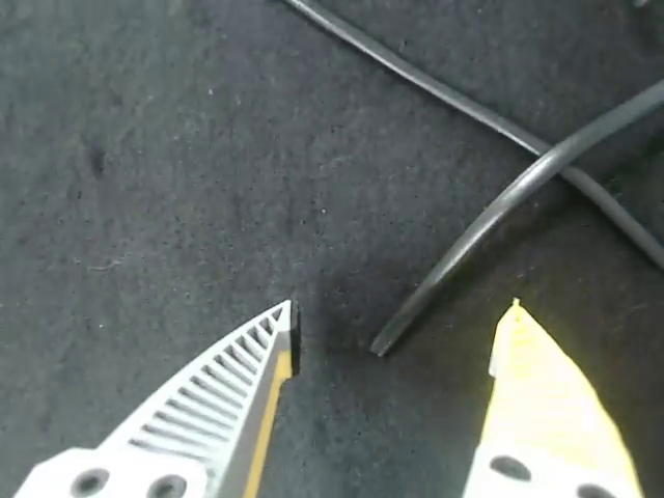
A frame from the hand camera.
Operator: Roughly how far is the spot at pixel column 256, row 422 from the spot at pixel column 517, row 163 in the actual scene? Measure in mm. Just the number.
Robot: 90
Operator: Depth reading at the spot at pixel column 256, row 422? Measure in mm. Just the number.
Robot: 89
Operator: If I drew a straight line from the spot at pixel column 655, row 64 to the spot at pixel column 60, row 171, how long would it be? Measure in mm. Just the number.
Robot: 169
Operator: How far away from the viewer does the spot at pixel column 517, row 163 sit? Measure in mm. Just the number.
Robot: 123
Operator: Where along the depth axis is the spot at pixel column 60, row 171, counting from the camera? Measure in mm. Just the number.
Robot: 148
